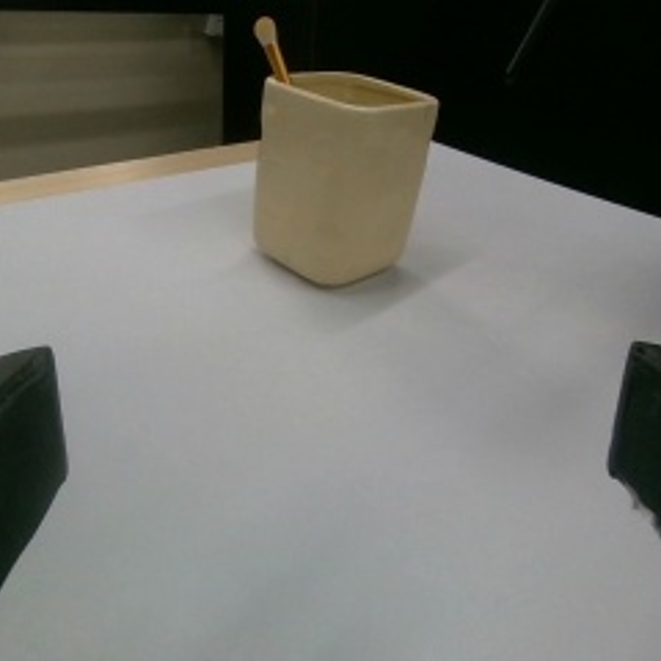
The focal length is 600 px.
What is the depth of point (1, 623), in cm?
17.5
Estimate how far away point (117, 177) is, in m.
0.55
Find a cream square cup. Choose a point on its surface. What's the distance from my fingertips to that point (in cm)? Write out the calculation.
Where the fingertips would meet: pixel (330, 370), depth: about 11.4 cm
Cream square cup: pixel (348, 125), depth: about 31.0 cm
Ahead = object depth - fingertip depth = 31.0 - 11.4 = 19.6 cm
Right of the fingertips: about 2.6 cm
Down from the fingertips: about -11.4 cm
Distance = sqrt(ahead^2 + right^2 + down^2) = sqrt(19.6^2 + 2.6^2 + (-11.4)^2) = 22.8 cm
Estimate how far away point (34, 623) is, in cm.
17.6
